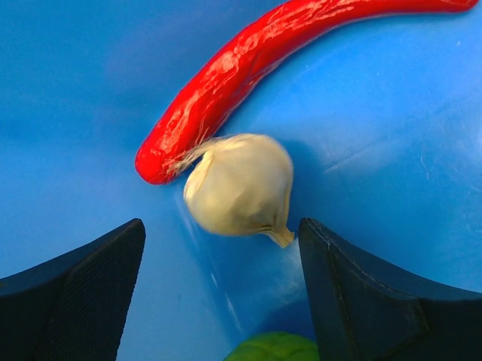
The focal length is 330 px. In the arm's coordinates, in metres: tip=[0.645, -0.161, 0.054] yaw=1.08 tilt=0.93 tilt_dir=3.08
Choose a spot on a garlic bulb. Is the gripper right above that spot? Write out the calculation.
Garlic bulb: at (237, 188)
Going straight down, the gripper lands at: (221, 225)
Gap right in the picture ~ 0.015 m
Gap up in the picture ~ 0.018 m
Picture right, in the arm's axes = (cos(yaw), sin(yaw)) = (cos(1.08), sin(1.08)) = (0.471, 0.882)
Picture up, in the arm's axes = (-sin(yaw), cos(yaw)) = (-0.882, 0.471)
Move = gap right * picture right + gap up * picture up = 0.015 * (0.471, 0.882) + 0.018 * (-0.882, 0.471) = (-0.009, 0.022) m
Target = tip + move = (0.645, -0.161) + (-0.009, 0.022) = (0.636, -0.139) m
Length of the move = sqrt((-0.009)**2 + 0.022**2) = 0.024 m
Lined up (within 0.02 m)? 0.024 >= 0.02, so no
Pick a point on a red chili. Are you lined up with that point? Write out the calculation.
Red chili: at (301, 19)
Going straight down, the gripper lands at: (221, 225)
Gap right in the picture ~ 0.036 m
Gap up in the picture ~ 0.086 m
Picture right, in the arm's axes = (cos(yaw), sin(yaw)) = (cos(1.08), sin(1.08)) = (0.471, 0.882)
Picture up, in the arm's axes = (-sin(yaw), cos(yaw)) = (-0.882, 0.471)
Move = gap right * picture right + gap up * picture up = 0.036 * (0.471, 0.882) + 0.086 * (-0.882, 0.471) = (-0.059, 0.072) m
Target = tip + move = (0.645, -0.161) + (-0.059, 0.072) = (0.586, -0.089) m
Length of the move = sqrt((-0.059)**2 + 0.072**2) = 0.093 m
Lined up (within 0.02 m)? 0.093 >= 0.02, so no
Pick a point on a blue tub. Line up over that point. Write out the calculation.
Blue tub: at (406, 109)
Going straight down, the gripper lands at: (221, 225)
Gap right in the picture ~ 0.073 m
Gap up in the picture ~ 0.050 m
Picture right, in the arm's axes = (cos(yaw), sin(yaw)) = (cos(1.08), sin(1.08)) = (0.471, 0.882)
Picture up, in the arm's axes = (-sin(yaw), cos(yaw)) = (-0.882, 0.471)
Move = gap right * picture right + gap up * picture up = 0.073 * (0.471, 0.882) + 0.050 * (-0.882, 0.471) = (-0.010, 0.088) m
Target = tip + move = (0.645, -0.161) + (-0.010, 0.088) = (0.635, -0.073) m
Length of the move = sqrt((-0.010)**2 + 0.088**2) = 0.089 m
Lined up already (within 0.02 m)? 0.089 >= 0.02, so no
